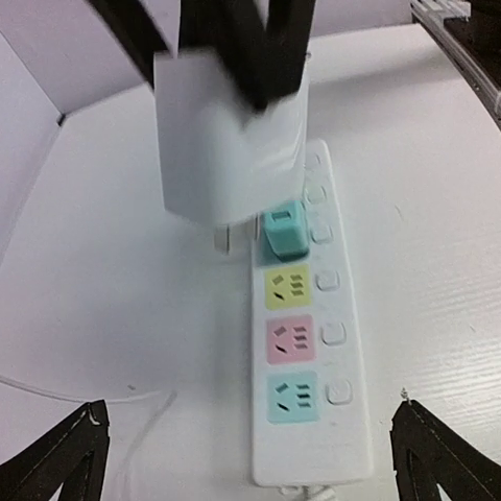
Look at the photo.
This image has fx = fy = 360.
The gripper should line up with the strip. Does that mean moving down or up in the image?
down
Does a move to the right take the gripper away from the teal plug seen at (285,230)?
no
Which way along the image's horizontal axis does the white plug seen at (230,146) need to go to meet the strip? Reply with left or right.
right
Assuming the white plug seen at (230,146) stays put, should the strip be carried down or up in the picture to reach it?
up
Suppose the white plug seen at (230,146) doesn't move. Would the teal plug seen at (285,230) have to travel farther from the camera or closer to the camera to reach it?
closer
